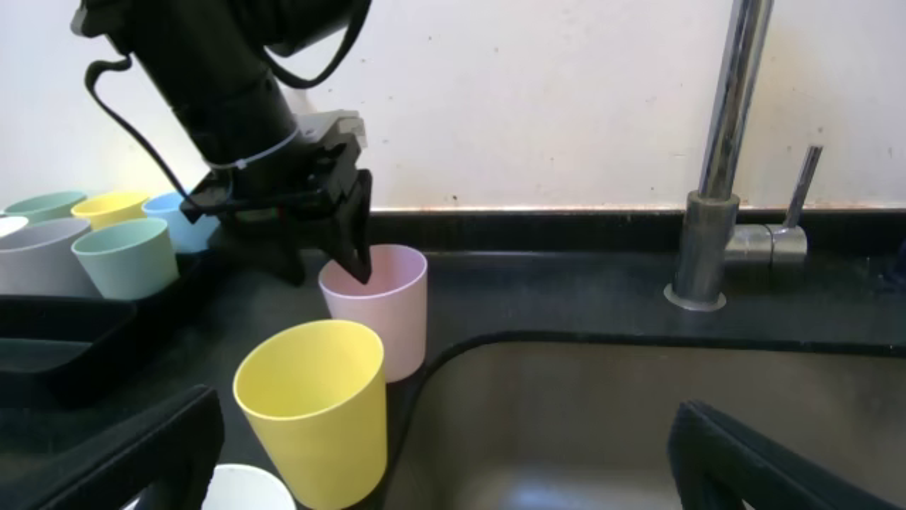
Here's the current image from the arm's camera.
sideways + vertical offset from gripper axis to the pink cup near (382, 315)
It's 47 mm left and 100 mm down in the gripper's frame.
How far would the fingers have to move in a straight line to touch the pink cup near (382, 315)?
Distance is 205 mm.
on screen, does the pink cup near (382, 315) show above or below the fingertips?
In the camera image, the pink cup near (382, 315) is above the fingertips.
